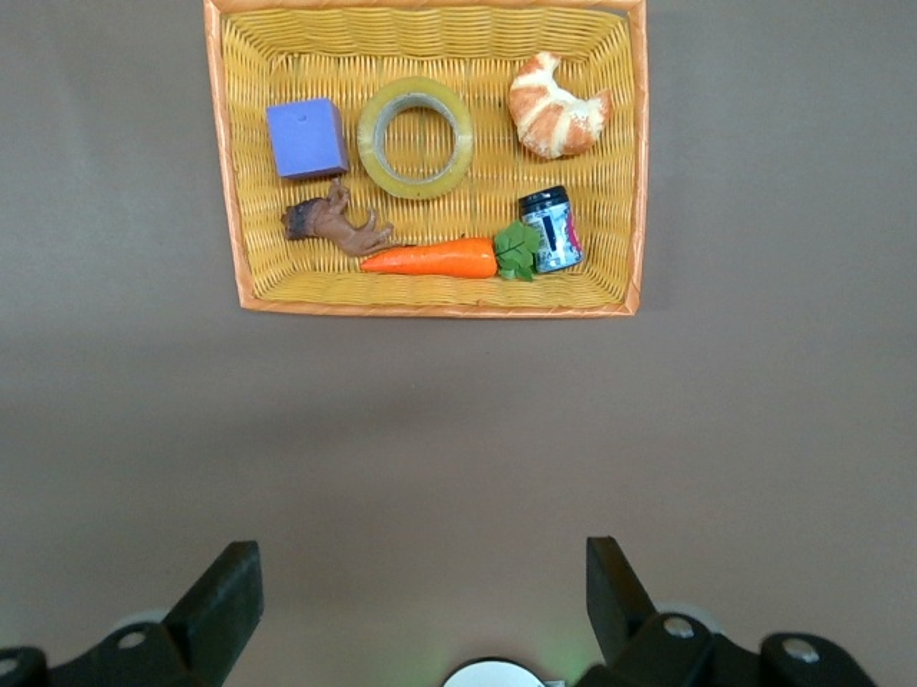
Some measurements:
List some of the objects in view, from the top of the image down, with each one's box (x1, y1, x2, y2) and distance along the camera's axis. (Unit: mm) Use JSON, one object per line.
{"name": "yellow wicker basket", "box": [203, 0, 648, 318], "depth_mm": 535}
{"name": "croissant", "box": [509, 52, 612, 159], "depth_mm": 515}
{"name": "yellow tape roll", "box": [358, 77, 474, 200], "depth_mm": 517}
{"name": "blue block", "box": [267, 99, 350, 179], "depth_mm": 510}
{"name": "brown animal figurine", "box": [281, 179, 394, 256], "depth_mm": 555}
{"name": "orange carrot", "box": [361, 238, 499, 278], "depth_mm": 563}

